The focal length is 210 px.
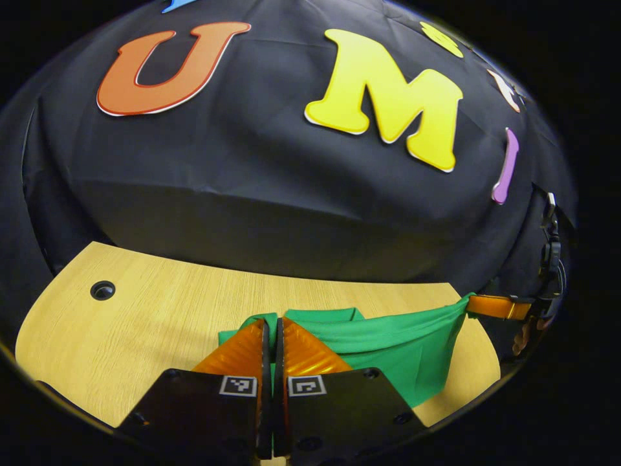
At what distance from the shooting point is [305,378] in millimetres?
63

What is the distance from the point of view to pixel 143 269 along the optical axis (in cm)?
30.1

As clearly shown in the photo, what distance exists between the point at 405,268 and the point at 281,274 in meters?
0.310

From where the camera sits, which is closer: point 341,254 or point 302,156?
point 302,156

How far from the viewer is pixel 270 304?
1.130 feet

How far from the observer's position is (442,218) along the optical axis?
1.366 feet

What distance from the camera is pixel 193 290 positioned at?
0.310m

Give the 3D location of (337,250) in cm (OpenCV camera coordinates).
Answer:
(5.5, 3.9, 41.2)

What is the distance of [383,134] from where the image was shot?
0.317 meters

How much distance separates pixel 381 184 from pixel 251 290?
0.326 m

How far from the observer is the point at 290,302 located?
0.363m

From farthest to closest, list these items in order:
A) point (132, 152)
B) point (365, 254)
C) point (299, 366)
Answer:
point (365, 254) > point (132, 152) > point (299, 366)

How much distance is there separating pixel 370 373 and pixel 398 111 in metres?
0.426

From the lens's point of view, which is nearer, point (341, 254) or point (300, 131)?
point (300, 131)

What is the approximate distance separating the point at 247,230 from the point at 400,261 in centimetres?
36.0

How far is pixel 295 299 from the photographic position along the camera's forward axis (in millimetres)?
374

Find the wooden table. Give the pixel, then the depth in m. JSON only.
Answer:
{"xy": [149, 317], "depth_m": 0.220}

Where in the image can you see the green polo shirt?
(382, 342)

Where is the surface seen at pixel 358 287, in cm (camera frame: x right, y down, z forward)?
(11.6, 14.2, 45.8)
